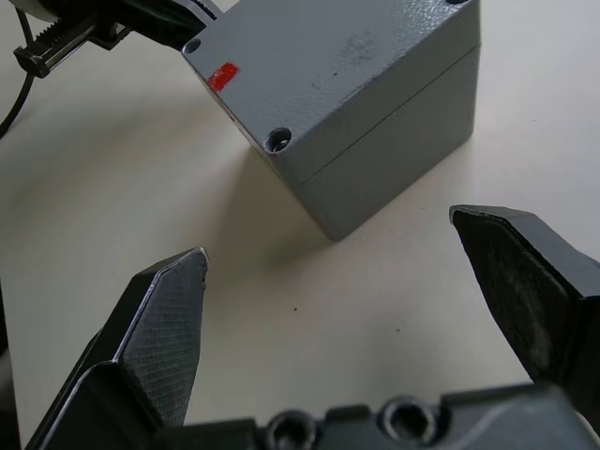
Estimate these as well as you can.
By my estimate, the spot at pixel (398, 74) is 10.8 cm from the camera.
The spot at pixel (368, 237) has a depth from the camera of 14.8 cm.
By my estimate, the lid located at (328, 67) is 11.4 cm from the camera.
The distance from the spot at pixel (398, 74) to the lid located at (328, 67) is 2.2 cm.
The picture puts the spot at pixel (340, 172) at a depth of 12.4 cm.
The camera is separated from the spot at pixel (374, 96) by 10.9 cm.
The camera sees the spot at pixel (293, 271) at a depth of 15.2 cm.
